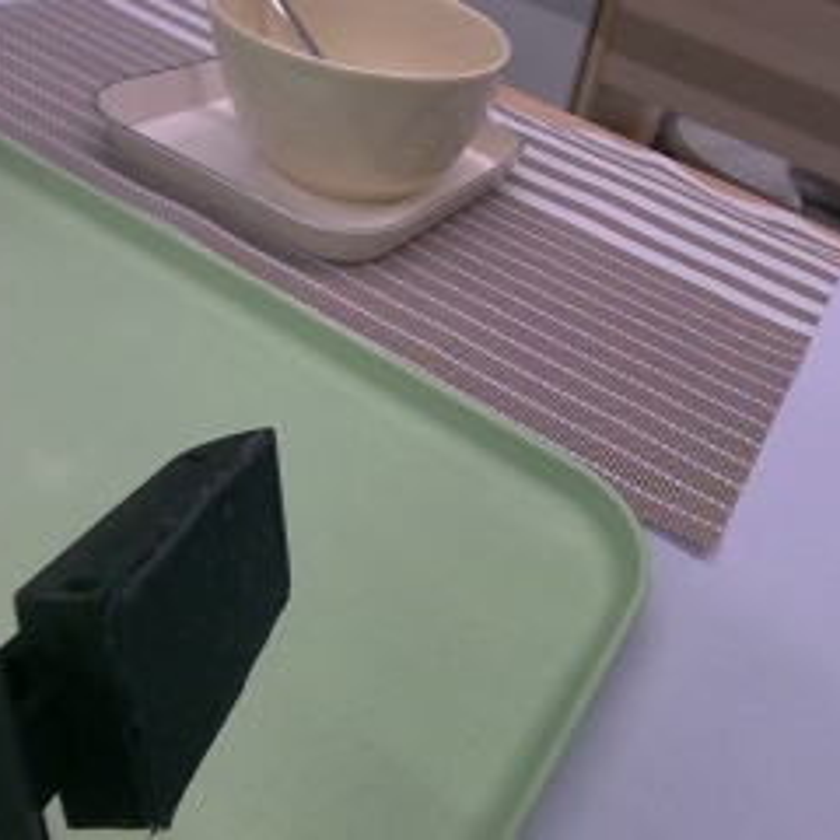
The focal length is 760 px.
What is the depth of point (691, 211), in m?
0.402
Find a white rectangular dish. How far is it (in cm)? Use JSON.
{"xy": [176, 120], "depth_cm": 34.5}
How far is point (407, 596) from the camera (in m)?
0.193
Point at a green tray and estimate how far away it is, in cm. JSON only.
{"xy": [29, 344], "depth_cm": 22.4}
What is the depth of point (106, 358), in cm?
22.8
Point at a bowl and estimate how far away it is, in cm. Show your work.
Location: (362, 117)
Endpoints: (232, 99), (488, 99)
Span in pixels = 488 - 232 = 256 px
Physical span: about 9.9 cm
Depth = focal length * physical span / span in pixels = 760 * 9.9 / 256 = 29.4 cm
